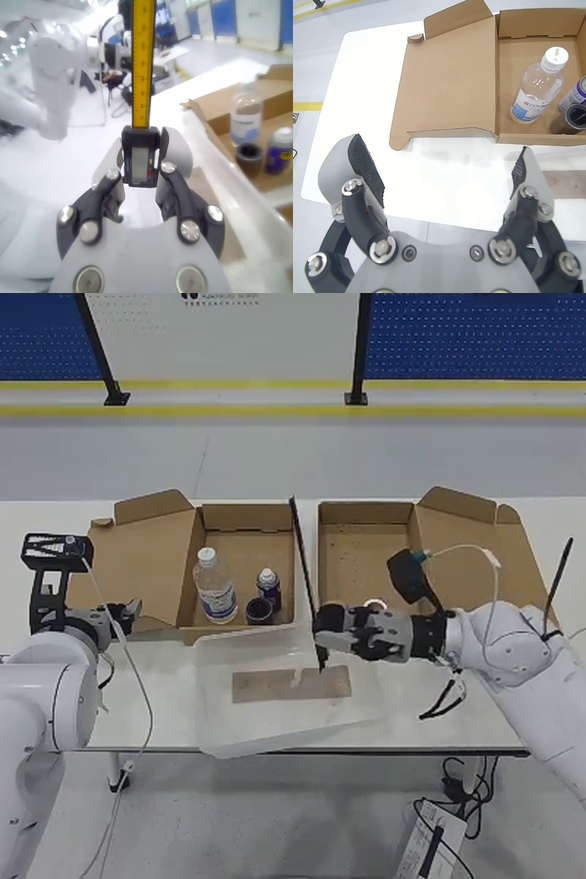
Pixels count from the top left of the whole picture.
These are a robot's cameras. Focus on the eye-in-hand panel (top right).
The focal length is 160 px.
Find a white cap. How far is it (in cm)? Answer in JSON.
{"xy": [555, 59], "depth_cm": 20.1}
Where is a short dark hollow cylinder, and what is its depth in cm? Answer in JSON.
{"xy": [573, 120], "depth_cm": 30.0}
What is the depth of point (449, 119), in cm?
36.7
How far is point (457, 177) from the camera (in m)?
0.37
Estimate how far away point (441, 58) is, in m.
0.42
